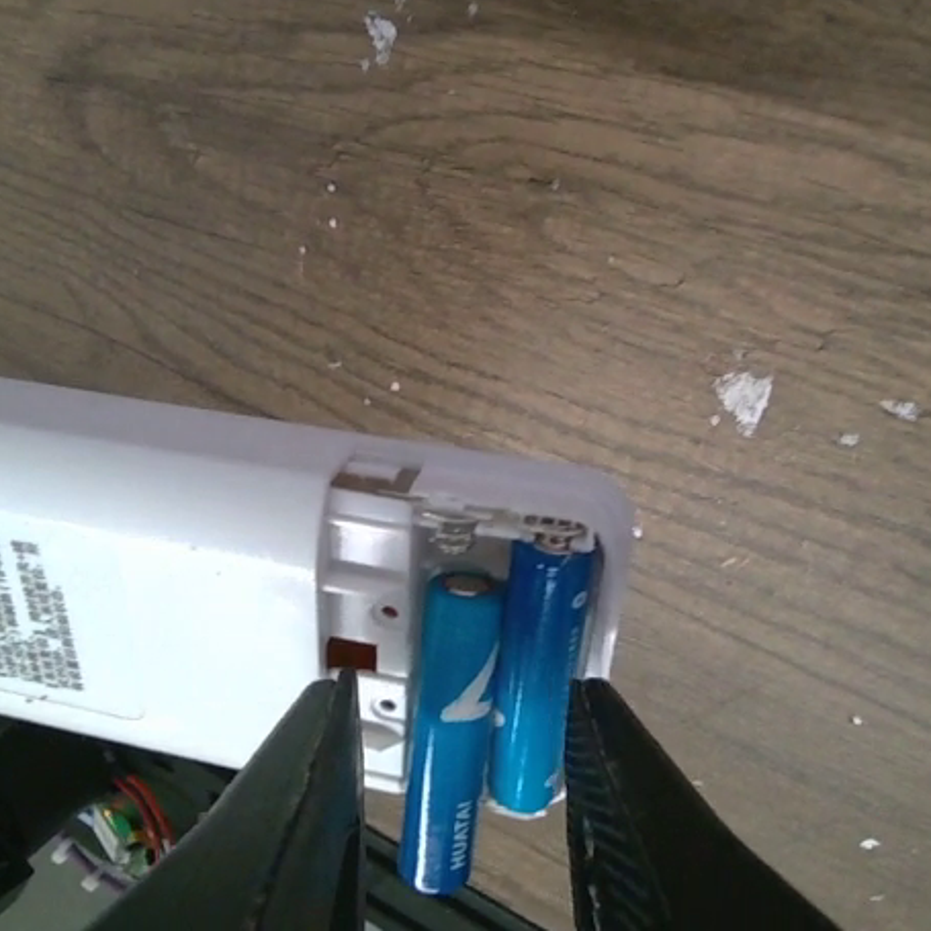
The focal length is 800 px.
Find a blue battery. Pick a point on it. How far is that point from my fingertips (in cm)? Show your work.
Where the fingertips would meet: pixel (496, 728), depth ≈ 9.5 cm
Blue battery: pixel (461, 602), depth ≈ 9.8 cm
Ahead = object depth − fingertip depth = 9.8 − 9.5 = 0.3 cm
Right of the fingertips ≈ -0.4 cm
Down from the fingertips ≈ -1.5 cm
Distance = √(ahead² + right² + down²) = √(0.3² + (-0.4)² + (-1.5)²) = 1.6 cm
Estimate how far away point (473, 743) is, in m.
0.103
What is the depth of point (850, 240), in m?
0.219
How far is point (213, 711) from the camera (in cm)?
11.1
